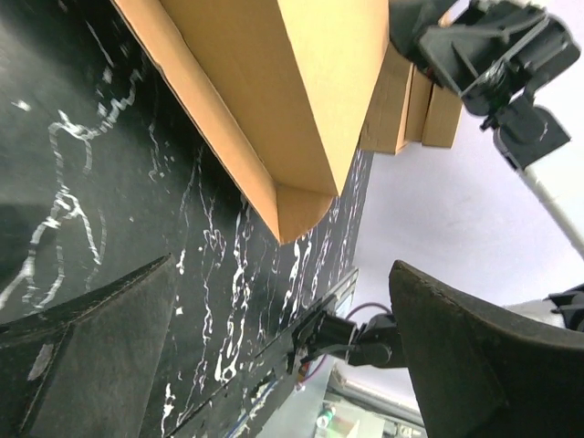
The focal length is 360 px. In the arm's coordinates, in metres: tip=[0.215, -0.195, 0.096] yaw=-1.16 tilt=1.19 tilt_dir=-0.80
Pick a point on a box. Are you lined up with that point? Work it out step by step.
Box: at (272, 78)
Spot straight below the gripper: (127, 225)
Error right in the image: about 0.069 m
Error up in the image: about 0.061 m
Image right, in the arm's axes = (cos(yaw), sin(yaw)) = (cos(-1.16), sin(-1.16)) = (0.399, -0.917)
Image up, in the arm's axes = (-sin(yaw), cos(yaw)) = (0.917, 0.399)
Move = error right * image right + error up * image up = 0.069 * (0.399, -0.917) + 0.061 * (0.917, 0.399) = (0.083, -0.039) m
New position = tip + move = (0.215, -0.195) + (0.083, -0.039) = (0.298, -0.234) m
Length of the move = sqrt(0.083^2 + (-0.039)^2) = 0.092 m
Lined up (within 0.02 m)? 0.092 >= 0.02, so no
